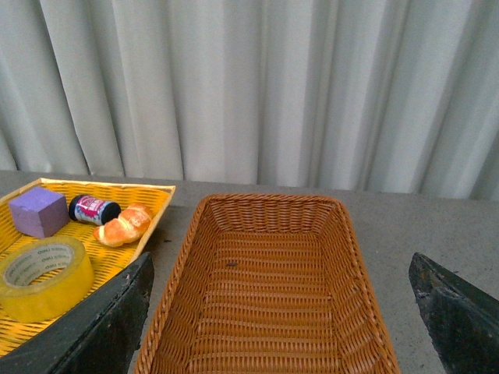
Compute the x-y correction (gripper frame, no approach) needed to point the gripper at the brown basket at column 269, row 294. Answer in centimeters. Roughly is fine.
It's 2 cm right and 26 cm down.

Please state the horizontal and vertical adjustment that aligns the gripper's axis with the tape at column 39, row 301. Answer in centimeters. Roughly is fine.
Go 26 cm left and 23 cm down.

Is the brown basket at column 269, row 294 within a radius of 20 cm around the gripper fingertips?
no

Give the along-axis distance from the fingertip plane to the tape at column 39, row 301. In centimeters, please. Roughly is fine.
18 cm along the approach axis.

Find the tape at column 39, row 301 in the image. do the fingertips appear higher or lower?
The fingertips are higher in the image.

